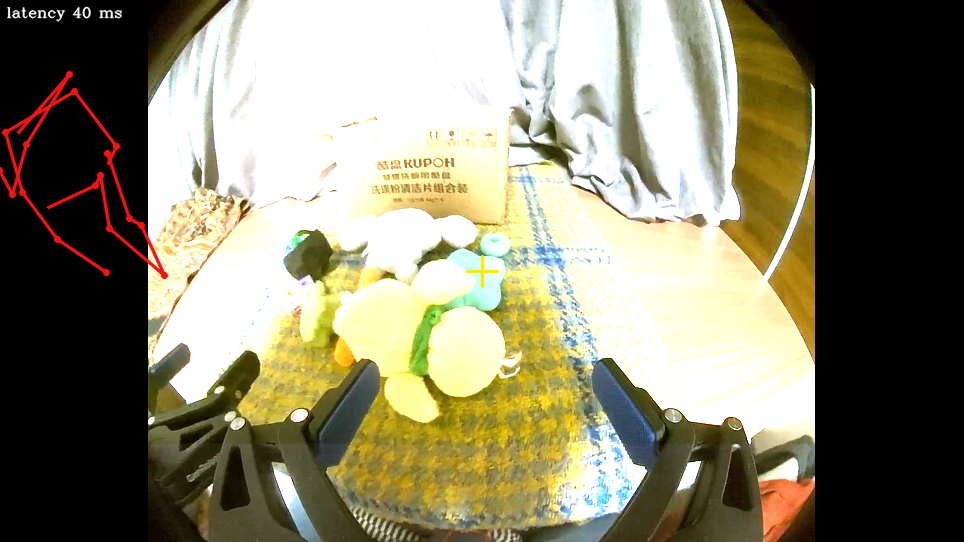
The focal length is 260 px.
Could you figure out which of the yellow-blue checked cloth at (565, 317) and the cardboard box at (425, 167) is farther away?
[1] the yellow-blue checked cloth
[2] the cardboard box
2
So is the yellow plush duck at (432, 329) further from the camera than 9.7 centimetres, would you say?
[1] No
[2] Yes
2
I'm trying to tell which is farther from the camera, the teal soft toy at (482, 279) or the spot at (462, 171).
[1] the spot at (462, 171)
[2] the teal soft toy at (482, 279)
1
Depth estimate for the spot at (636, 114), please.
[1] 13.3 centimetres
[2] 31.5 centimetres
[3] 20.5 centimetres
2
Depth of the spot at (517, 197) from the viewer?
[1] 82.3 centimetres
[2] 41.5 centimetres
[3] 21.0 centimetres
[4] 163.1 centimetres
2
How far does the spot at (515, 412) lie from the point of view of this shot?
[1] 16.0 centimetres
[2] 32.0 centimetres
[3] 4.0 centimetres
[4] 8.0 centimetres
1
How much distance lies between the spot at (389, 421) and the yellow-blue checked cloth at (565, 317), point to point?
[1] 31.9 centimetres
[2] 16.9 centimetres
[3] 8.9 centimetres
2
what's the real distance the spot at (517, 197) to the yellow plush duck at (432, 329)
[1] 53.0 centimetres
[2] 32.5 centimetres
2
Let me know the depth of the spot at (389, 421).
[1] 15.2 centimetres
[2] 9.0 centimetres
1
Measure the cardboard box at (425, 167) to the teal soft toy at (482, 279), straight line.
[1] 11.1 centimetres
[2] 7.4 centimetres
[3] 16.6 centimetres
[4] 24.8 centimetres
3
